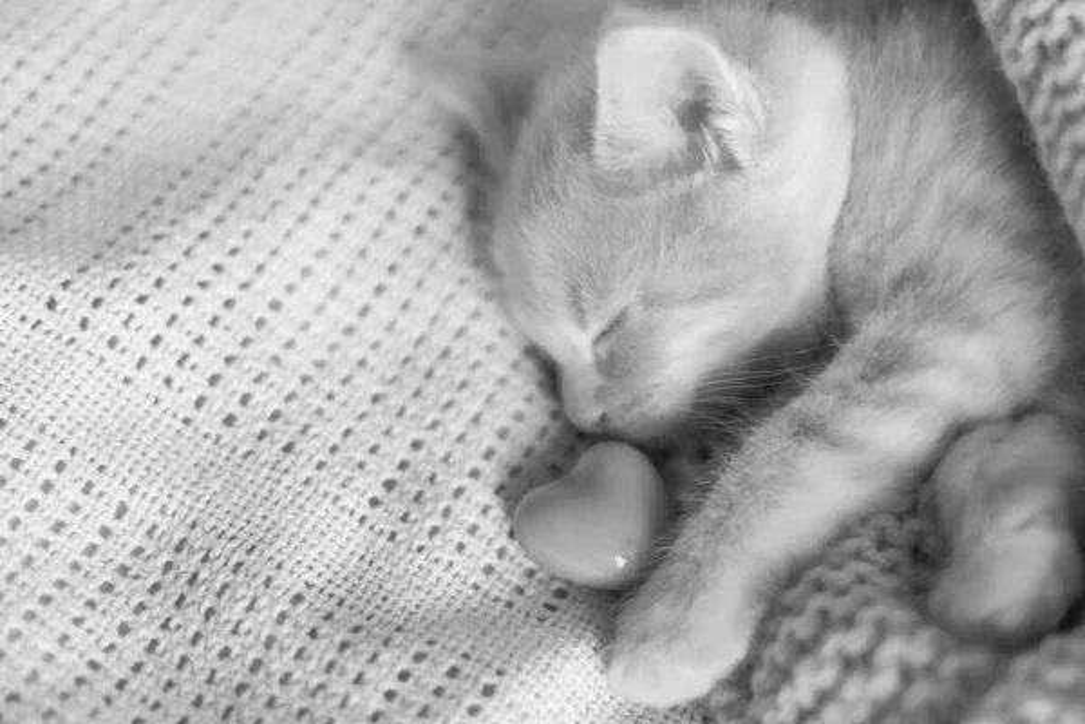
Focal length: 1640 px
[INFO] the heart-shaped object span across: 2.5 centimeters
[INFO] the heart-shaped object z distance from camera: 26.7 centimeters
